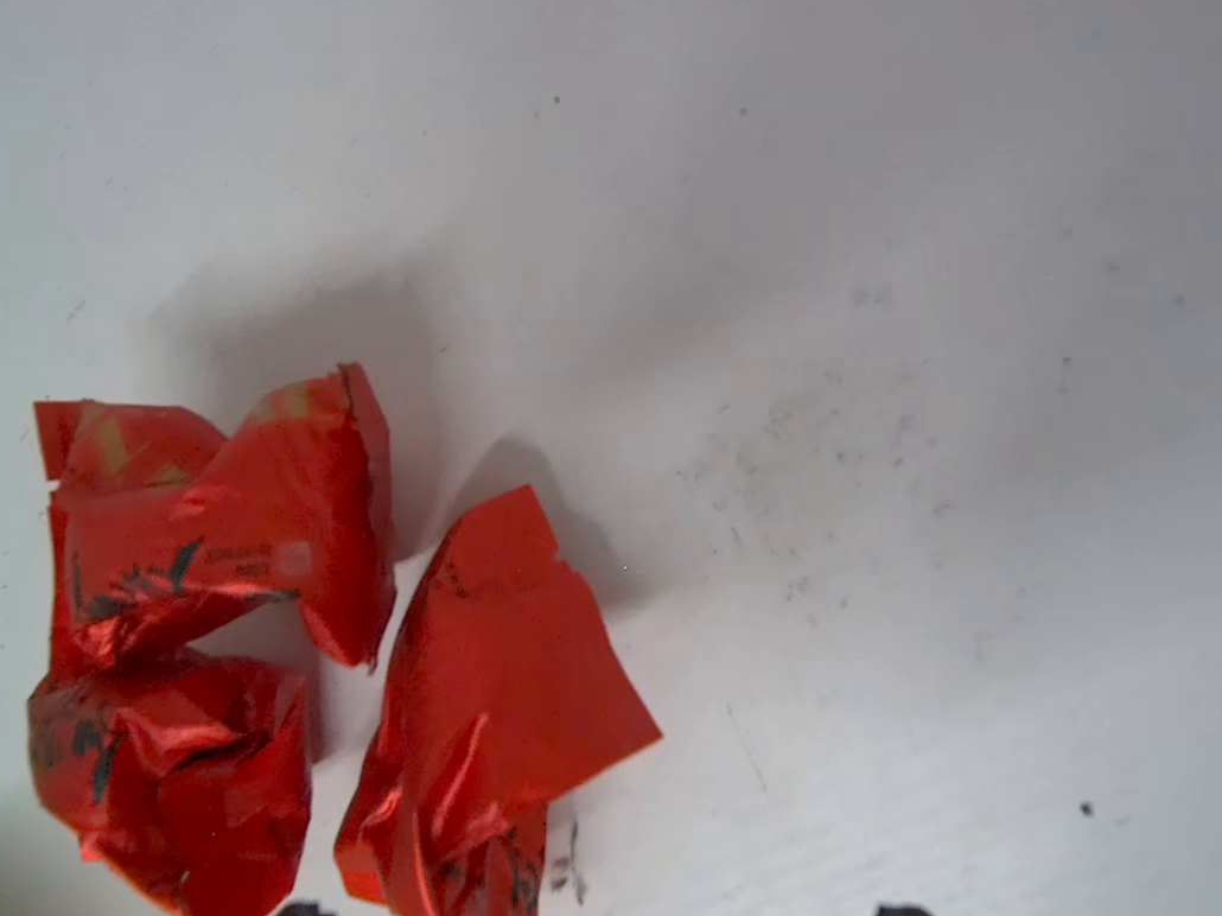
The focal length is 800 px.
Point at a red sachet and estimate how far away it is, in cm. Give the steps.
Location: (203, 526)
Opposite edges: (60, 552), (389, 510)
Size in the image = √((389 - 60)² + (552 - 510)²) = 332 px
Actual size ≈ 6.2 cm
Depth = focal length · actual size / size in the image = 800 · 6.2 / 332 = 14.9 cm
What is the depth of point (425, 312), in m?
0.171
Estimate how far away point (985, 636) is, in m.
0.143
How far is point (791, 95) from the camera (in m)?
0.142
